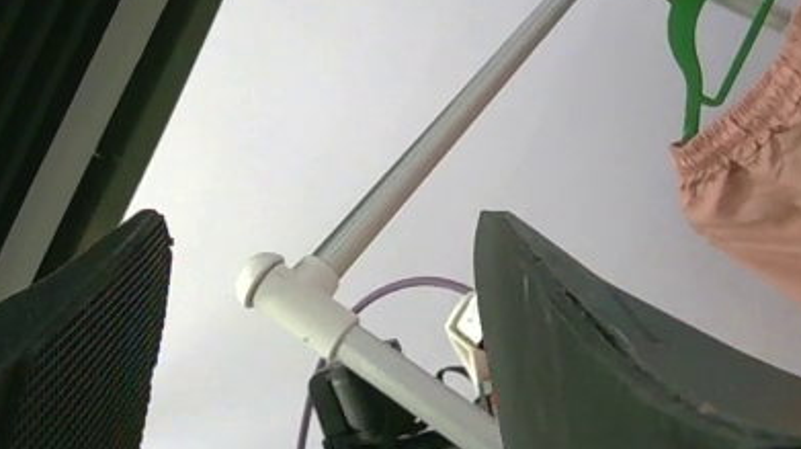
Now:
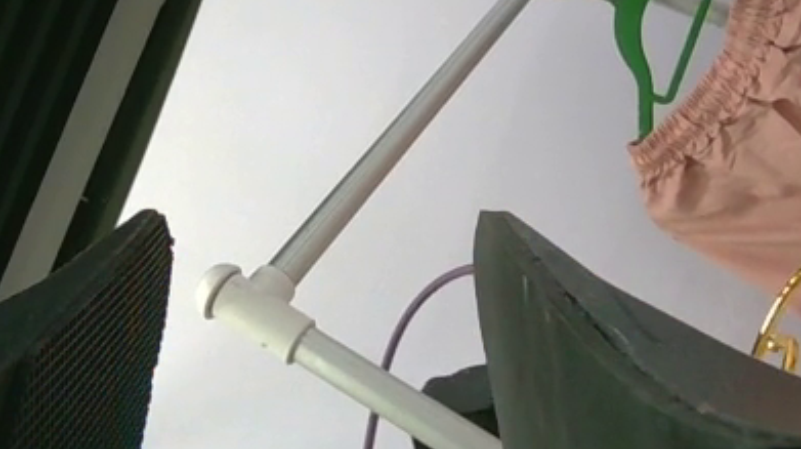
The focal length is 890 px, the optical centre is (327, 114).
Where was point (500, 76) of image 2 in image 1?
[540, 65]
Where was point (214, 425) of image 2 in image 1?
[225, 397]
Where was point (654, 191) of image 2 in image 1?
[694, 195]
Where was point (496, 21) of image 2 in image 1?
[550, 12]
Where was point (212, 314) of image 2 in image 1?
[252, 304]
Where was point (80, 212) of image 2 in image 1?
[92, 168]
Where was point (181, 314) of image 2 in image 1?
[198, 284]
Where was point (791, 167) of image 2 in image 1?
out of view
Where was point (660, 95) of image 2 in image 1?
[710, 97]
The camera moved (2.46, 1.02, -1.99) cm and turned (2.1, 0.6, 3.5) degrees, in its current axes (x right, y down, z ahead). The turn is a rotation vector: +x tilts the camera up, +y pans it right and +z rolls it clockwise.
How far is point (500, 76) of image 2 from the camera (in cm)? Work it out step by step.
In image 1: (540, 65)
Lens distortion: small
With the camera's turn undone = (540, 65) rotated by (-2.1, -0.6, -3.5) degrees = (527, 85)
Shift in x = 527 - 500 = 27 px
Pixels from centre = 527 - 327 = 200 px
Depth = (focal length × move right - pixels from centre × move ahead) / shift = (890 × 2.46 - 200 × (-1.99)) / 27 = (2189.4 - (-398)) / 27 = 2587.4 / 27 = 95.8 cm
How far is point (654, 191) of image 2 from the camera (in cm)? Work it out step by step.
In image 1: (694, 195)
Lens distortion: small
With the camera's turn undone = (694, 195) rotated by (-2.1, -0.6, -3.5) degrees = (690, 205)
Shift in x = 690 - 654 = 36 px
Pixels from centre = 690 - 327 = 363 px
Depth = (focal length × move right - pixels from centre × move ahead) / shift = (890 × 2.46 - 363 × (-1.99)) / 36 = (2189.4 - (-722.37)) / 36 = 2911.77 / 36 = 80.9 cm
